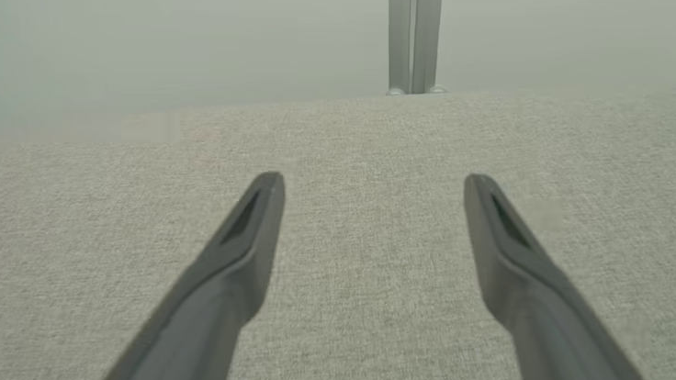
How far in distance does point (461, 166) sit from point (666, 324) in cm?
14.1

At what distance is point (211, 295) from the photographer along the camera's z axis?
0.074 metres

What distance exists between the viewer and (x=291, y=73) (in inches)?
27.58

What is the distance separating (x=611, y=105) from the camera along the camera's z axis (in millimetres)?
370

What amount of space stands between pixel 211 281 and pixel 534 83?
0.764 meters

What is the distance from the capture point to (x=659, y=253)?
8.75 inches

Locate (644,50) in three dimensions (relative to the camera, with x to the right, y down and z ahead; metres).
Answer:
(0.507, -0.230, 0.701)

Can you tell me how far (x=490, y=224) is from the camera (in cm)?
9.1

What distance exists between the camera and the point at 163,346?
0.065 m

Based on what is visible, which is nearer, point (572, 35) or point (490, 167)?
point (490, 167)

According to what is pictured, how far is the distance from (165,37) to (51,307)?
532mm

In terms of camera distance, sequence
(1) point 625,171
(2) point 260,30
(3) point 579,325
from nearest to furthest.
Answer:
(3) point 579,325 → (1) point 625,171 → (2) point 260,30

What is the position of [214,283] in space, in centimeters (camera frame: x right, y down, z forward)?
(-2.0, 1.5, 7.6)

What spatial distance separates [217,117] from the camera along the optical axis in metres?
0.391

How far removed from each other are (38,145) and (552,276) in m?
0.405

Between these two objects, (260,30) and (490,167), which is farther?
(260,30)

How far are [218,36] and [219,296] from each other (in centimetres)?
65.4

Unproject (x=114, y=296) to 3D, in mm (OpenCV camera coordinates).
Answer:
(-110, 52, 226)

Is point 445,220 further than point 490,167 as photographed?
No

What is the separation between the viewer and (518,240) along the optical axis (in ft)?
0.285

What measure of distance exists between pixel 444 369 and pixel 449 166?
0.475 feet

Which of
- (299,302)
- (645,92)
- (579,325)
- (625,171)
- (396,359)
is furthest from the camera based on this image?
(645,92)

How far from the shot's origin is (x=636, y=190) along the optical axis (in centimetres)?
26.2
